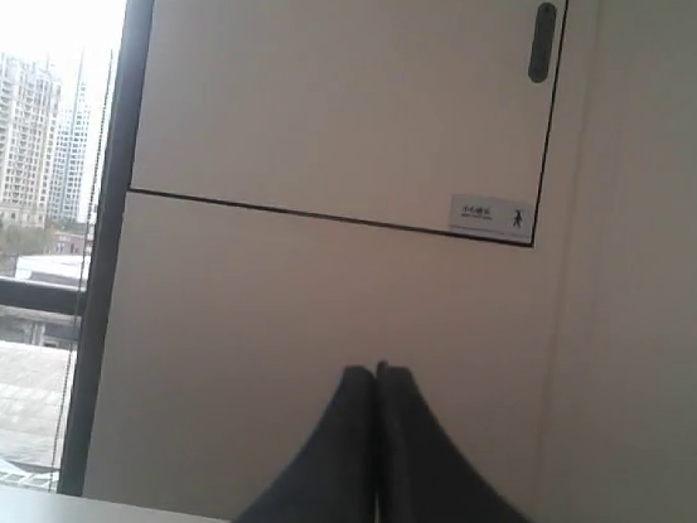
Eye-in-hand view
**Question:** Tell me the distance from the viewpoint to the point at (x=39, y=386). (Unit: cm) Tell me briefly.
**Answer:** Maybe 124.0 cm.

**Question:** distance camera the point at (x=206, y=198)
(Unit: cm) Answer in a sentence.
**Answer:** The depth is 112.2 cm.

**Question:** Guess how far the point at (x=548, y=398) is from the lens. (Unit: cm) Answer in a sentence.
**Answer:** It's 102.2 cm away.

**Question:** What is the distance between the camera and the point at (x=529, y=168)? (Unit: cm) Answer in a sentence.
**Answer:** It's about 102.4 cm away.

